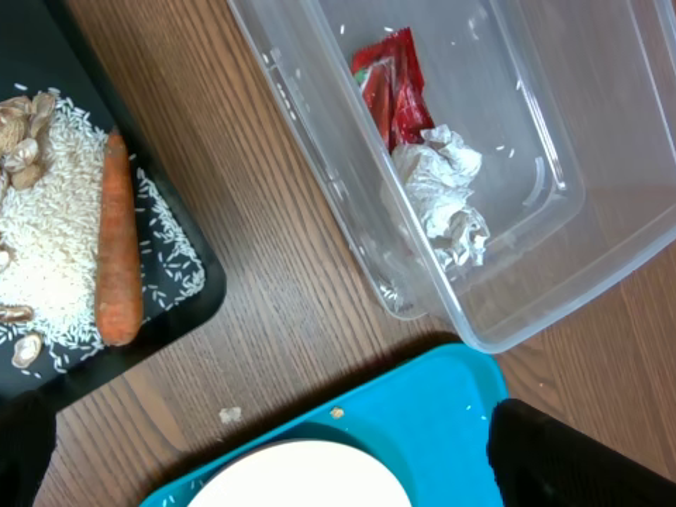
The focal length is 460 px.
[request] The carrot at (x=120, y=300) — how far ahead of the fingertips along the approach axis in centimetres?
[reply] 15.6 centimeters
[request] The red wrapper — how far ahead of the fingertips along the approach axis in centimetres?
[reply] 24.0 centimeters
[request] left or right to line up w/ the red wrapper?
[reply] Right
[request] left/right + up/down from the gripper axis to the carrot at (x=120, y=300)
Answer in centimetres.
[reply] 8.9 centimeters to the left, 6.9 centimeters down
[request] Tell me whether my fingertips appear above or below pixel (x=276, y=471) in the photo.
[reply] Above
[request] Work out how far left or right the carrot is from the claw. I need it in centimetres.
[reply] 8.9 centimeters to the left
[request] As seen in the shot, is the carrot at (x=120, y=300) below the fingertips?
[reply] No
